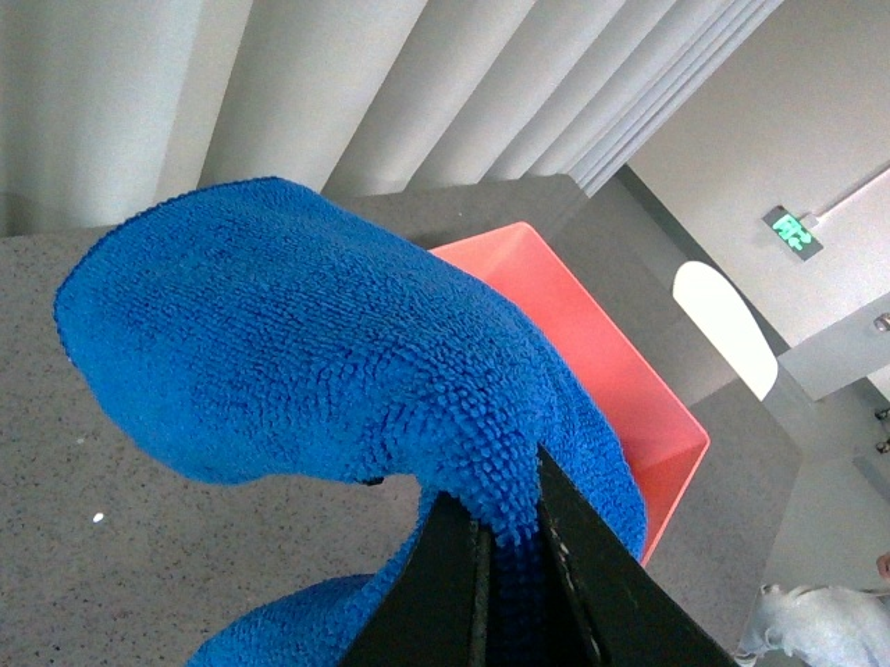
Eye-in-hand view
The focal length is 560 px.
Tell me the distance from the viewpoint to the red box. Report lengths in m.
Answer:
around 0.605 metres
